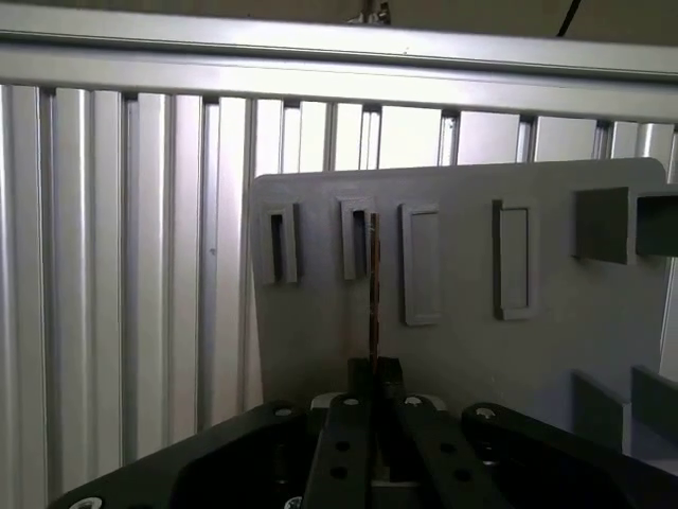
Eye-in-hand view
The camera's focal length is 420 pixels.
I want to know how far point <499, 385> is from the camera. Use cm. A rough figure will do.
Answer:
Roughly 21 cm from the viewpoint.
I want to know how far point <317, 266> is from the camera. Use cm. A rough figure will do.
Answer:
Roughly 20 cm from the viewpoint.
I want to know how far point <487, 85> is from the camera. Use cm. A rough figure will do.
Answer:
Roughly 21 cm from the viewpoint.
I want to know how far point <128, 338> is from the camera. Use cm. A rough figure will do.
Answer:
Roughly 22 cm from the viewpoint.
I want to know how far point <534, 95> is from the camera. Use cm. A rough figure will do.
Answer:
Roughly 21 cm from the viewpoint.
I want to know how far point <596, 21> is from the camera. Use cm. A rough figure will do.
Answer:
Roughly 21 cm from the viewpoint.
